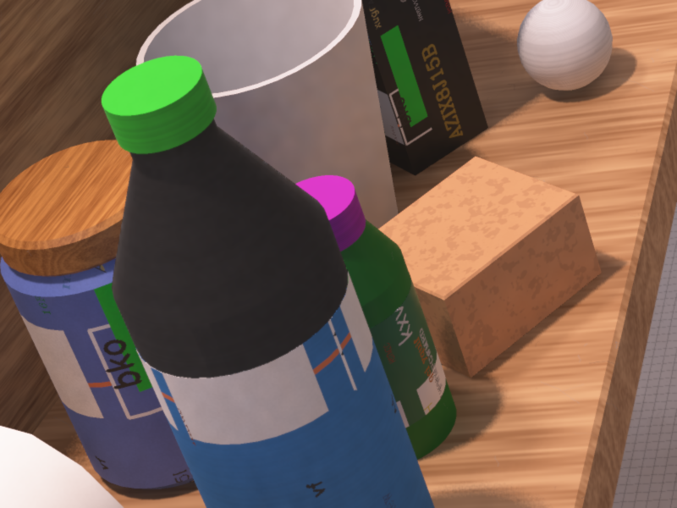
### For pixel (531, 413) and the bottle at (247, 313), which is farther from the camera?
That would be pixel (531, 413).

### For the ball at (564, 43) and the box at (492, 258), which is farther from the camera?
That would be the ball.

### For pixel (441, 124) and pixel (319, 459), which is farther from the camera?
That would be pixel (441, 124).

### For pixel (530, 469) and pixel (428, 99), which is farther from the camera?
That would be pixel (428, 99).

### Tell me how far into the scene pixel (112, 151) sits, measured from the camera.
30.9 inches, roughly.

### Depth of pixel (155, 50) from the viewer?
Roughly 34.7 inches from the viewpoint.

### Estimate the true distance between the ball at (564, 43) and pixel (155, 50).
6.7 inches

